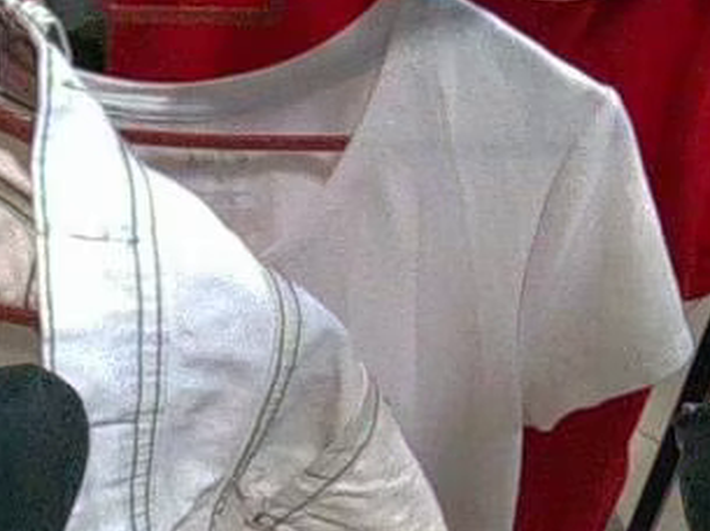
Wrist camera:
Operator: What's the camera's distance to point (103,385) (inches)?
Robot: 10.7 inches
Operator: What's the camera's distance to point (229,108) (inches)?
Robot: 15.9 inches
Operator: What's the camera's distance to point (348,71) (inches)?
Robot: 15.7 inches
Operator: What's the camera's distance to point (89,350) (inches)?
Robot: 10.5 inches
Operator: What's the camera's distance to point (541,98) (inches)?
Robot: 15.3 inches
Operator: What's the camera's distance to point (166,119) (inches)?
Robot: 16.0 inches
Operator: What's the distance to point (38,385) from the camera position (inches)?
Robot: 3.5 inches
